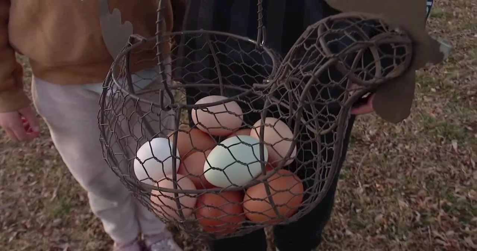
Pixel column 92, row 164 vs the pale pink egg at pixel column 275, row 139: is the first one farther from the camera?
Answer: yes
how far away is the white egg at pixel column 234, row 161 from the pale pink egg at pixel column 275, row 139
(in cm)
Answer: 7.4 centimetres
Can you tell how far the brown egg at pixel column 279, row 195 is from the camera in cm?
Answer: 62.6 centimetres
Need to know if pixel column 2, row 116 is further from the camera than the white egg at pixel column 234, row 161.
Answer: yes
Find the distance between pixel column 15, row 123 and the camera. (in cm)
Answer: 77.6 centimetres
